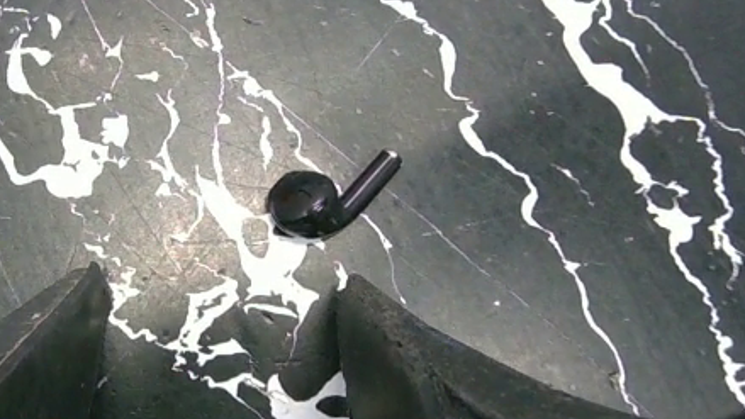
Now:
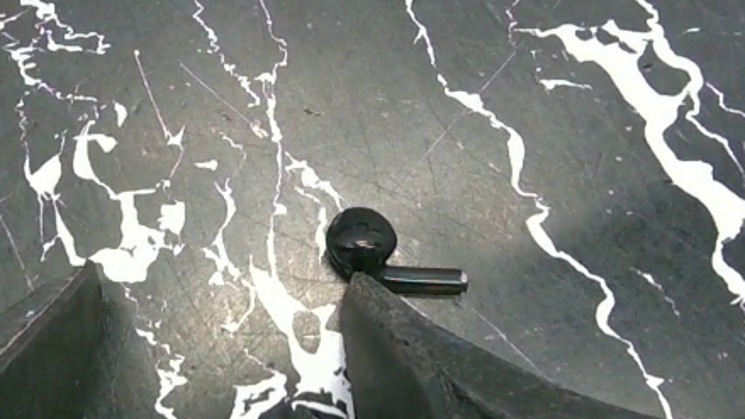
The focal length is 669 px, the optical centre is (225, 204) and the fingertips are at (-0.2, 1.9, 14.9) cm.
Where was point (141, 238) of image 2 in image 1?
[84, 152]
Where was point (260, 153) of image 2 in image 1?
[201, 63]
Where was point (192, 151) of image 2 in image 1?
[132, 63]
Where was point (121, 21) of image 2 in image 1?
out of view
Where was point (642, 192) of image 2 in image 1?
[561, 94]
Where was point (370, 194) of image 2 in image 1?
[311, 102]
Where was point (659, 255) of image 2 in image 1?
[576, 151]
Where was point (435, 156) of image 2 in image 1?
[372, 63]
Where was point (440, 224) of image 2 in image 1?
[379, 129]
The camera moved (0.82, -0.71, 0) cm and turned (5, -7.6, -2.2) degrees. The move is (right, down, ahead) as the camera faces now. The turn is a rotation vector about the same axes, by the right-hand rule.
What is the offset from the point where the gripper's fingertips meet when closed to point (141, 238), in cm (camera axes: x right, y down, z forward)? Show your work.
Same point in image 1: (84, 152)
Lens distortion: small
With the camera's turn undone = (84, 152) rotated by (-5, 7.6, 2.2) degrees = (176, 207)
Parallax in x = 176 − 141 = 35 px
Pixels from centre = 176 − 225 = -49 px
Depth = (focal length × move right − pixels from centre × move ahead) / parallax = (669 × 0.82 − (-49) × 0) / 35 = (548.58 − 0) / 35 = 548.58 / 35 = 15.7 cm
Right of the camera = (x − centre x) × depth / focal length = (141 − 225) × 15.7 / 669 = -2.0 cm
Down from the camera = (y − centre y) × depth / focal length = (238 − 204) × 15.7 / 669 = 0.8 cm
Offset = (right, down, depth) − fingertips = (-2.0, 0.8, 15.7) − (-0.2, 1.9, 14.9) = (-1.8, -1.1, 0.8) cm
Would the fingertips close on that exact spot? maybe
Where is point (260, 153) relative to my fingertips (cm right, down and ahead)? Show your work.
Same point in image 1: (201, 63)
Lens distortion: small
With the camera's turn undone = (201, 63) rotated by (-5, 7.6, 2.2) degrees = (294, 123)
Parallax in x = 294 − 260 = 34 px
Pixels from centre = 294 − 225 = 69 px
Depth = (focal length × move right − pixels from centre × move ahead) / parallax = (669 × 0.82 − 69 × 0) / 34 = (548.58 − 0) / 34 = 548.58 / 34 = 16.1 cm
Right of the camera = (x − centre x) × depth / focal length = (260 − 225) × 16.1 / 669 = 0.8 cm
Down from the camera = (y − centre y) × depth / focal length = (153 − 204) × 16.1 / 669 = -1.2 cm
Offset = (right, down, depth) − fingertips = (0.8, -1.2, 16.1) − (-0.2, 1.9, 14.9) = (1.0, -3.1, 1.2) cm
Would the fingertips close on that exact spot? no
